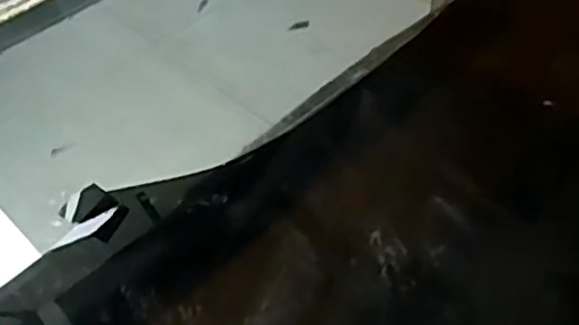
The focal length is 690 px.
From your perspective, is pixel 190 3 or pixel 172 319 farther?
pixel 190 3

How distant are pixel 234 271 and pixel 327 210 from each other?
21.3cm

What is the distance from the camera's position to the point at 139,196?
1721mm

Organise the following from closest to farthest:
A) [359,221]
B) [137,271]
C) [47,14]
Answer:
[47,14], [137,271], [359,221]

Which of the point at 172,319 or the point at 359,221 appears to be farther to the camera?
the point at 359,221

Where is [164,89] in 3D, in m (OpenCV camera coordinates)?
(-0.405, -0.234, 2.184)

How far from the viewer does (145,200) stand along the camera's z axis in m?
1.723

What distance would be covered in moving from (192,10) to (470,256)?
1541mm

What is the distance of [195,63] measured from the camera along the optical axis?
2.200 meters

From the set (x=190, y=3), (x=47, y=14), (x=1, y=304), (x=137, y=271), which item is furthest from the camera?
(x=190, y=3)

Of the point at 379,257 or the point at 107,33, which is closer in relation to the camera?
the point at 379,257

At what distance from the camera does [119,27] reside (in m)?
2.102

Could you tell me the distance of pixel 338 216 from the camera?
44.67 inches

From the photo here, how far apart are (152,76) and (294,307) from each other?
133.2cm

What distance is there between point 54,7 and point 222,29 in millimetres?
1556

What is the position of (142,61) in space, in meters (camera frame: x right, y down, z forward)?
(-0.468, -0.321, 2.152)

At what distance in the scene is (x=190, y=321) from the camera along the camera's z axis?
959 millimetres

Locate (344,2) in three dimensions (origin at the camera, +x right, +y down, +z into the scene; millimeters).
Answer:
(198, -576, 2467)

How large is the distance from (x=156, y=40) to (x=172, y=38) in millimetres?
53

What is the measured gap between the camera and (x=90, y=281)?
3.370ft

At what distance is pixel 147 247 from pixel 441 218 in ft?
1.549

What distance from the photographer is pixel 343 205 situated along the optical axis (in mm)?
1137

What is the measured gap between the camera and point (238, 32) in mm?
2429
